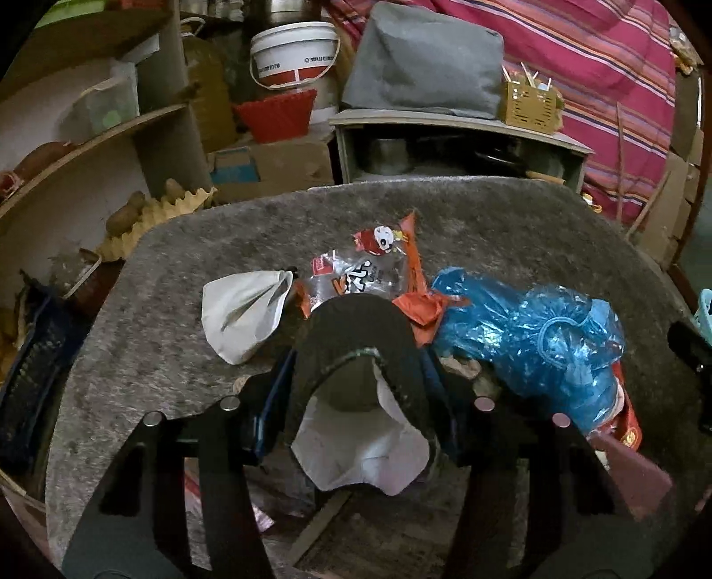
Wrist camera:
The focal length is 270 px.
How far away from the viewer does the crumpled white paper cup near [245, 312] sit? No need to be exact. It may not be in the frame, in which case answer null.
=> 18 cm.
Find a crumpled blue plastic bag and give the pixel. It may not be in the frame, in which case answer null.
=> [534, 339]
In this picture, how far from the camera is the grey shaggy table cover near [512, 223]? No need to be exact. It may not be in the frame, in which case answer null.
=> 28 cm.
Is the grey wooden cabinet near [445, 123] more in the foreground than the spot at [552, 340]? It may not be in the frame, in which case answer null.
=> No.
